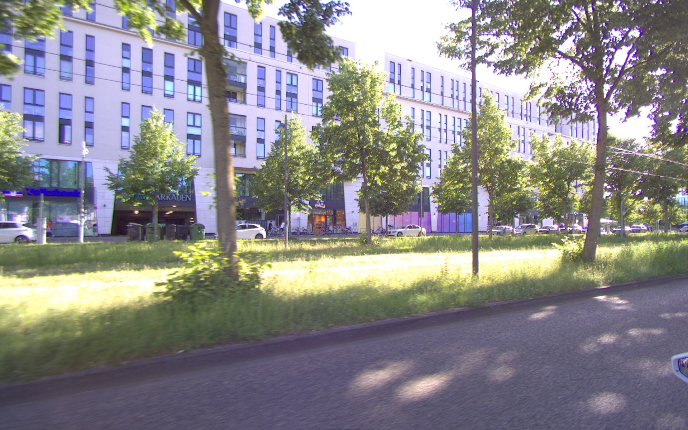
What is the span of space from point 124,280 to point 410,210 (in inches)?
1907

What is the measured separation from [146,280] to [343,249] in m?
10.1

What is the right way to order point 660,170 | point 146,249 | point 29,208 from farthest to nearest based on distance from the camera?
point 660,170 → point 29,208 → point 146,249

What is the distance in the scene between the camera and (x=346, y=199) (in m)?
47.9

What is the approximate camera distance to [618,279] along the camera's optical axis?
26.8 feet

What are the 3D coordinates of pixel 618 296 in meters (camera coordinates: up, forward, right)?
(-1.52, 7.06, 5.45)

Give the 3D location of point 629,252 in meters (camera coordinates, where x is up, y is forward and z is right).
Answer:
(-1.08, 11.25, 9.02)

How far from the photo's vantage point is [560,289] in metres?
6.89

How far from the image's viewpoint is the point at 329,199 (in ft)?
153

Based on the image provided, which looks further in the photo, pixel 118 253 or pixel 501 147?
pixel 501 147

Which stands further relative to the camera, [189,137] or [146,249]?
[189,137]

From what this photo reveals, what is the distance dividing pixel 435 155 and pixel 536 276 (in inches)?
2019

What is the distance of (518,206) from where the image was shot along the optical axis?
43.7 metres

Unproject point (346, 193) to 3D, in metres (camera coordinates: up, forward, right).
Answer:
(3.12, 47.88, 0.02)

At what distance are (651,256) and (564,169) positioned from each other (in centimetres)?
2045

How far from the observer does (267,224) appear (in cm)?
4080

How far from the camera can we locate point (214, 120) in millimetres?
4918

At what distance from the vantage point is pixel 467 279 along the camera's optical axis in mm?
7096

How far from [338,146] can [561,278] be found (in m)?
13.5

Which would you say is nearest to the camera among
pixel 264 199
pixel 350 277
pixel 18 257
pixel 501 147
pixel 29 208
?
pixel 350 277

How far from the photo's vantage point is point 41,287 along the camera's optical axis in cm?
681

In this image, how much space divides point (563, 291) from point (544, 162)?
24.8 meters

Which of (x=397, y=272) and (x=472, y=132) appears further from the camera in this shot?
(x=397, y=272)
